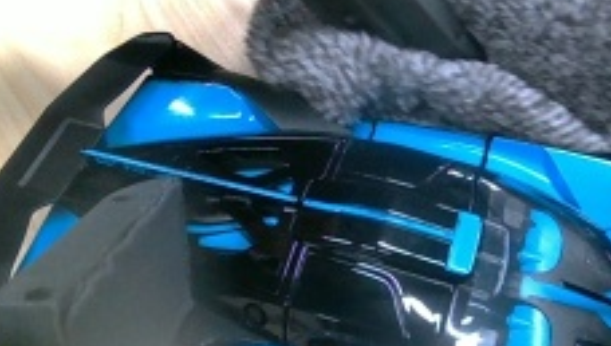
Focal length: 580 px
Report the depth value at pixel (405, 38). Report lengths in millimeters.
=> Somewhere near 122 millimeters.
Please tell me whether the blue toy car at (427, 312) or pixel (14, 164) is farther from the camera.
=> Pixel (14, 164) is further away.
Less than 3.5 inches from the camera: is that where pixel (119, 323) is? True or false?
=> True
